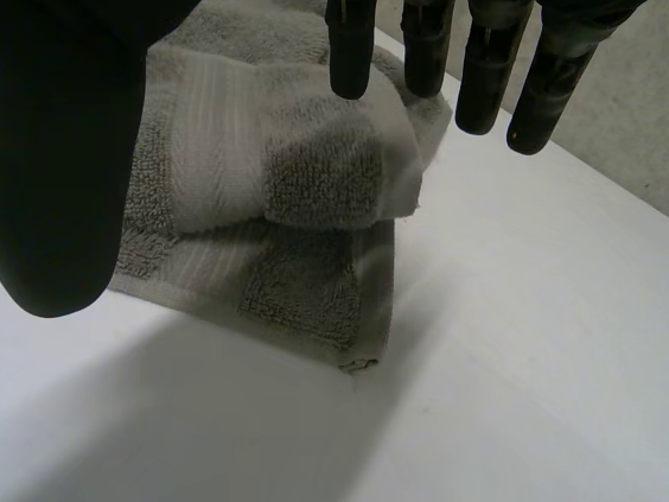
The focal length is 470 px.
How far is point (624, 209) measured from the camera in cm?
56.9

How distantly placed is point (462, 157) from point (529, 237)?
119mm

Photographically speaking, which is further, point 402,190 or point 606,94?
point 606,94

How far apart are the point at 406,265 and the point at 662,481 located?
161 millimetres

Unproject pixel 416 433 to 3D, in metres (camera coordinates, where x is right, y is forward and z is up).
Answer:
(0.032, 0.181, -0.071)

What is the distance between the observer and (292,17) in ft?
1.12

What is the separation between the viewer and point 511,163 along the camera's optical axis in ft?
1.66

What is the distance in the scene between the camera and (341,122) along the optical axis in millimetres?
220

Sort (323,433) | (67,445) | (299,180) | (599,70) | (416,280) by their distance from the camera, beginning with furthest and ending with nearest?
(599,70) → (416,280) → (299,180) → (323,433) → (67,445)

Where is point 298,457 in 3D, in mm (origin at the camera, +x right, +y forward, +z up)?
(-12, 155, -69)

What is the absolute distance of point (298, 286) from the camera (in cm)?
20.4

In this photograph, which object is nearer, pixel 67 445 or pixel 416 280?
pixel 67 445

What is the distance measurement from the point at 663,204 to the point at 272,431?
2.243 ft

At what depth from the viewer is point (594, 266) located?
38.3 centimetres

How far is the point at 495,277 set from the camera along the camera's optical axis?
0.976ft

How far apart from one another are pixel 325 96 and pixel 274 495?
183 mm

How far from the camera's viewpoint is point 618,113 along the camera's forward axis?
628mm

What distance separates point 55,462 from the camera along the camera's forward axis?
0.421ft

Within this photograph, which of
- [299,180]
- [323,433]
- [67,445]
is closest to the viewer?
[67,445]

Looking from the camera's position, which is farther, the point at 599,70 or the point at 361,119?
the point at 599,70

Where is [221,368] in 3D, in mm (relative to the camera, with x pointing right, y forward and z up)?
(-41, 167, -42)

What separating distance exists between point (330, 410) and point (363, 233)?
0.09 meters

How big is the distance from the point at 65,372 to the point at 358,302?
11.7cm
